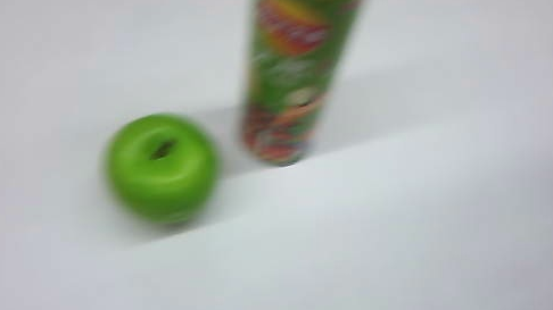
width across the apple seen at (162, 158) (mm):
77
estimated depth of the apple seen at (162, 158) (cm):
35.4
